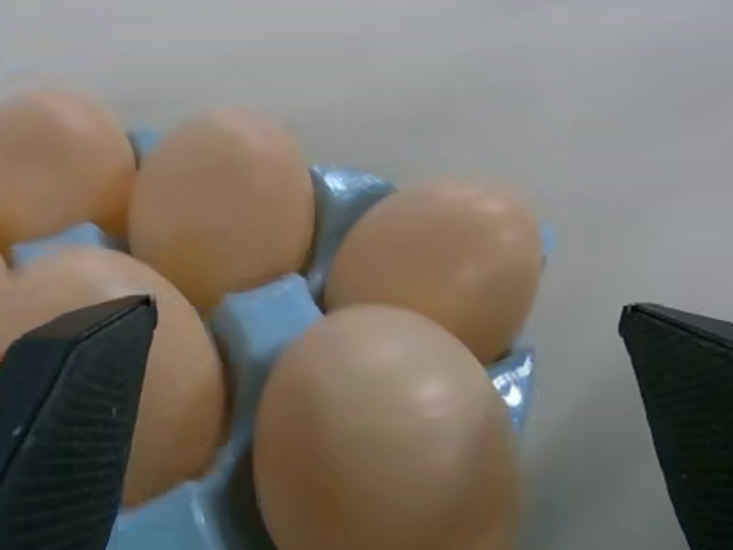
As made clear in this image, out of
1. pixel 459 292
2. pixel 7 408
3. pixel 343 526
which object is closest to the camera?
pixel 7 408

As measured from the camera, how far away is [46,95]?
14.9cm

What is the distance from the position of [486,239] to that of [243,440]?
0.055 meters

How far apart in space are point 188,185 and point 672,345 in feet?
0.304

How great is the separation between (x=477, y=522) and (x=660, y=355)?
0.108ft

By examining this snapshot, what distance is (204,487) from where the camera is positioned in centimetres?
10.6

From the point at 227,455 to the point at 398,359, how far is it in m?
0.035

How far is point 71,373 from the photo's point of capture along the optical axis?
7.0cm

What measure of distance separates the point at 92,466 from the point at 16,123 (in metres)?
0.099

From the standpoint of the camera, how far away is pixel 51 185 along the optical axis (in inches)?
5.64

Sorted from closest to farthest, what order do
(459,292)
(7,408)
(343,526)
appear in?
1. (7,408)
2. (343,526)
3. (459,292)

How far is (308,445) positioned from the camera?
0.315 feet

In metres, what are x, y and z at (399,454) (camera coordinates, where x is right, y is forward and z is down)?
(0.004, 0.091, 0.024)

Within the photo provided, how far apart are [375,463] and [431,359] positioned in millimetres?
17

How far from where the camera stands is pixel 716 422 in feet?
0.259

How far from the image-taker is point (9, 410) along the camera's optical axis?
64 millimetres

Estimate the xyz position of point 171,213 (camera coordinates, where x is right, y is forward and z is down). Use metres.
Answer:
(-0.039, 0.137, -0.012)

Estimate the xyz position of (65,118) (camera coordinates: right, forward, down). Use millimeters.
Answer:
(-64, 146, -34)

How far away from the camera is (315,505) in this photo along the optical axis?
0.094 m

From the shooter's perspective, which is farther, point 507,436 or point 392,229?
point 392,229

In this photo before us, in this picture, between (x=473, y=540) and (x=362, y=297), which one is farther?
(x=362, y=297)

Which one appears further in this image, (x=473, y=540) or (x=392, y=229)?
(x=392, y=229)

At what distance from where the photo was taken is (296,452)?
0.097 metres
